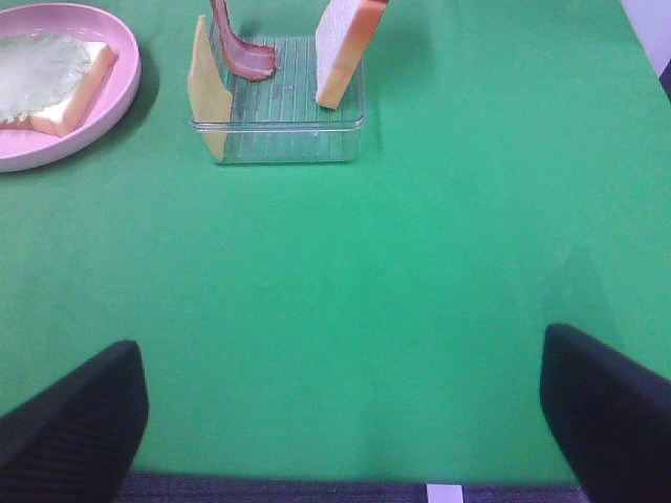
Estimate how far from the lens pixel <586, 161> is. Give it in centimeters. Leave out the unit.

43.2

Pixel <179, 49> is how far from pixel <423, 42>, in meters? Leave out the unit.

0.241

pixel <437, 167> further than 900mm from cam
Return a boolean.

False

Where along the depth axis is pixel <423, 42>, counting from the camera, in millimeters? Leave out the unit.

524

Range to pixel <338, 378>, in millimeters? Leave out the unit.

334

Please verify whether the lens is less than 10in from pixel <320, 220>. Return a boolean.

False

